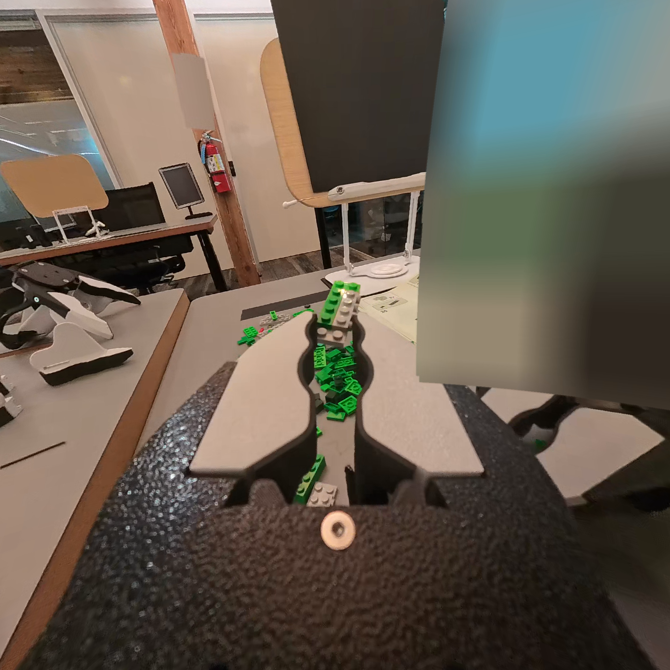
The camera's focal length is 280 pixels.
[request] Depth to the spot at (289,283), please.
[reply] Approx. 61.3cm
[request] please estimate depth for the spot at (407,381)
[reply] Approx. 8.8cm
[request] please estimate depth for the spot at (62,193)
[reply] Approx. 135.4cm
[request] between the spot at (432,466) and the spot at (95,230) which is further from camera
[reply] The spot at (95,230)
